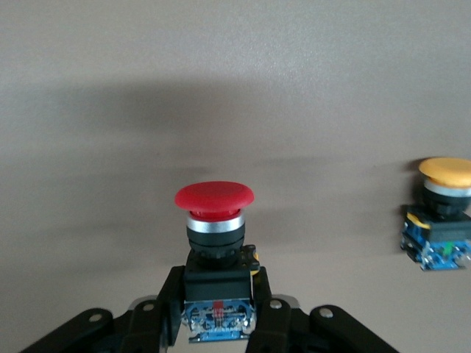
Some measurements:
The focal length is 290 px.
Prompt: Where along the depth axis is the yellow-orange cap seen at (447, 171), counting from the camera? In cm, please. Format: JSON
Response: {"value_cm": 18.2}

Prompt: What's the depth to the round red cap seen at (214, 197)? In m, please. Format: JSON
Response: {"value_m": 0.127}

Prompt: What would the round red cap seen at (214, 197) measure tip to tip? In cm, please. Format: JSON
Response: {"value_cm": 3.6}

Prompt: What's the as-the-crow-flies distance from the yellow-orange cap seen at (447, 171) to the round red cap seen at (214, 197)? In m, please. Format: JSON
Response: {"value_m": 0.157}

